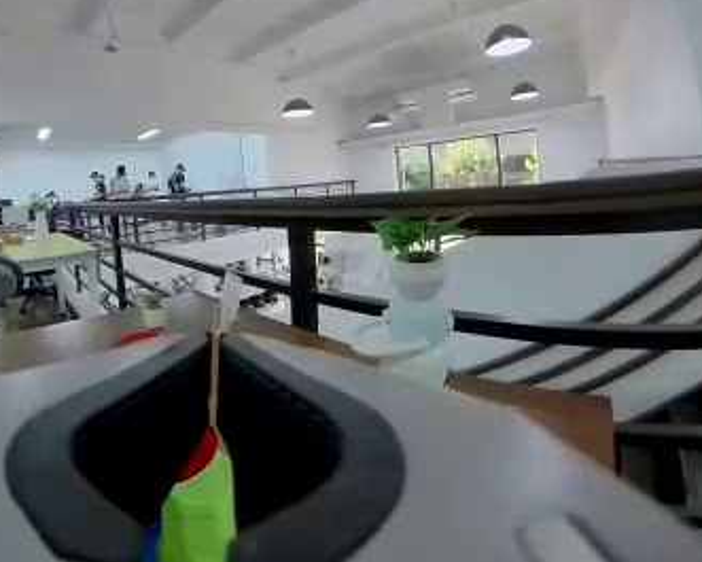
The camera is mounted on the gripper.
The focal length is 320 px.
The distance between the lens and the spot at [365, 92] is 5.70 m.
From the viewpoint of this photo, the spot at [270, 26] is 3.78 m away.
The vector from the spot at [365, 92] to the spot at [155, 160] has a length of 4.19 m.
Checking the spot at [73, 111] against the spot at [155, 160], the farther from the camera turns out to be the spot at [155, 160].
